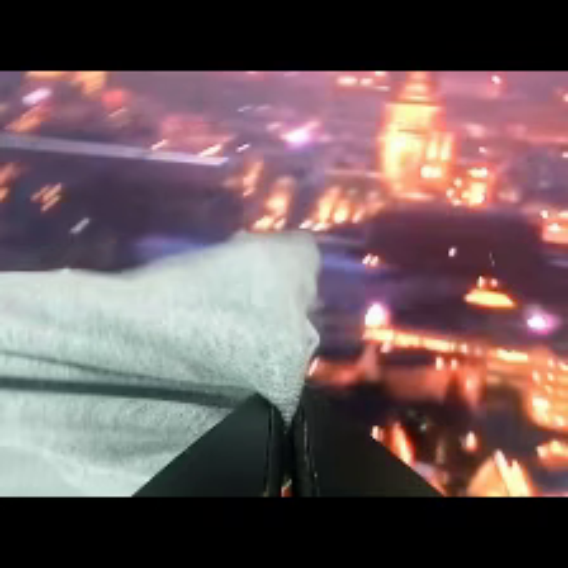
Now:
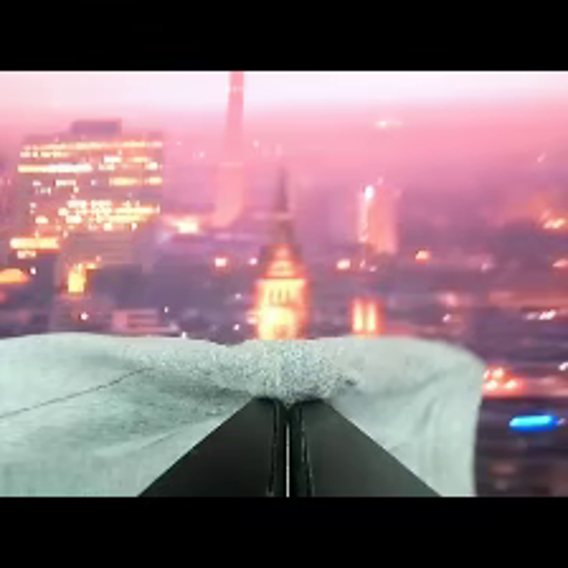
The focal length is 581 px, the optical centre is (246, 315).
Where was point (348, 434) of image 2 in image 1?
on the gripper
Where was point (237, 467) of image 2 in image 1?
on the gripper
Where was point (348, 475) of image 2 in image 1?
on the gripper
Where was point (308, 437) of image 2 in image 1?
on the gripper
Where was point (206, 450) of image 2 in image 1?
on the gripper
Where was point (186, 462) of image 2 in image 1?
on the gripper
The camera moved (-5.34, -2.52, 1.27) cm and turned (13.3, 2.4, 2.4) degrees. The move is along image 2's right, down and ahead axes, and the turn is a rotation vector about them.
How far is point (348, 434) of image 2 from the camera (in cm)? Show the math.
Same point in image 1: it moves with the camera, so can't triangulate
Depth by eye ≈ 12.9 cm
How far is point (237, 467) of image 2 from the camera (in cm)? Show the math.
Same point in image 1: it moves with the camera, so can't triangulate
Depth by eye ≈ 11.2 cm
